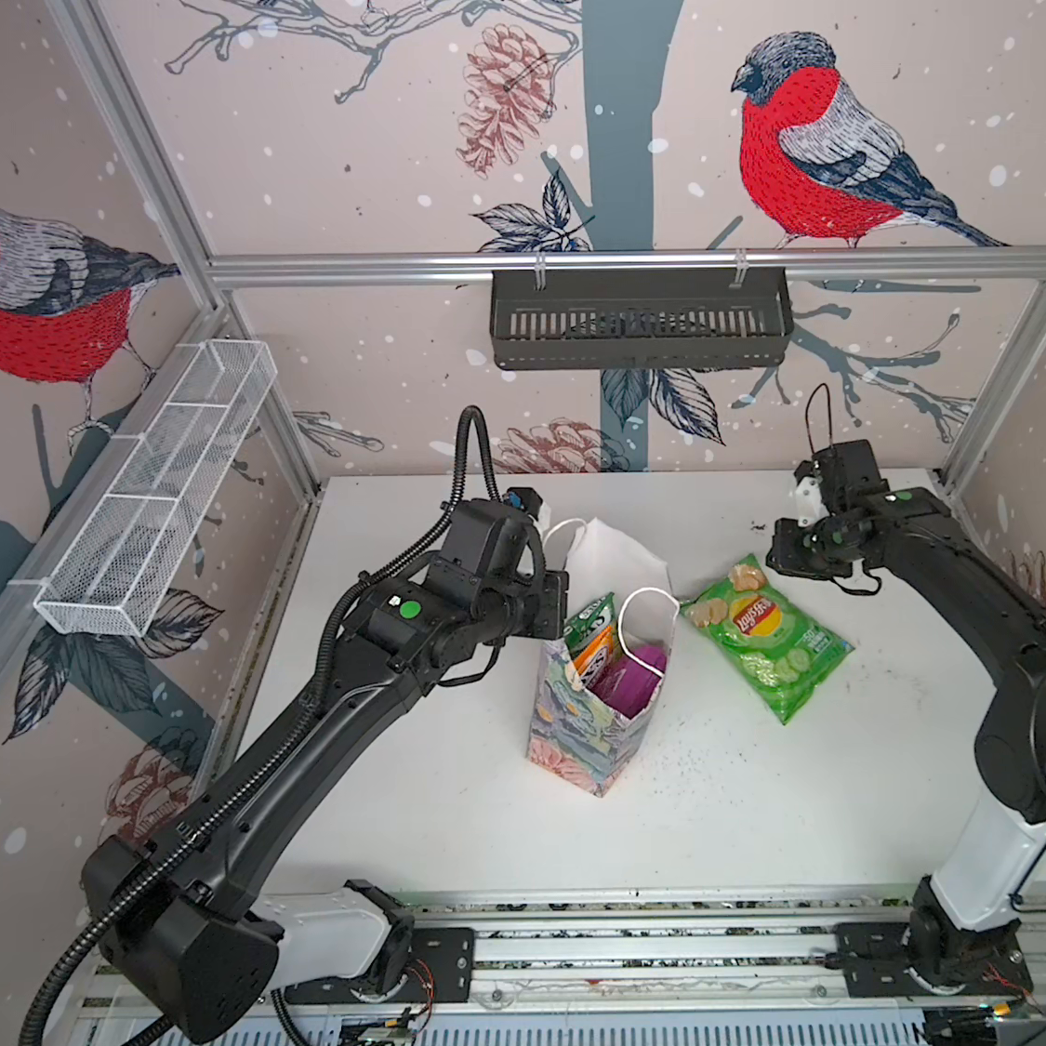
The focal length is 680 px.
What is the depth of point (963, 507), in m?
1.250
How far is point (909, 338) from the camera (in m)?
1.063
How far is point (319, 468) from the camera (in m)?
1.258
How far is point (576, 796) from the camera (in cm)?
87.5
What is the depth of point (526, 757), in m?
0.894
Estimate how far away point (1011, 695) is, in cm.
49.4
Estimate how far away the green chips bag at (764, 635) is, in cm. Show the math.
Physical span ≈ 21.5 cm
Edges: (707, 582), (821, 688)
Span in pixels = sqrt((821 - 707)^2 + (688 - 582)^2) = 156 px
Depth = focal length * physical span / span in pixels = 680 * 21.5 / 156 = 93.7 cm
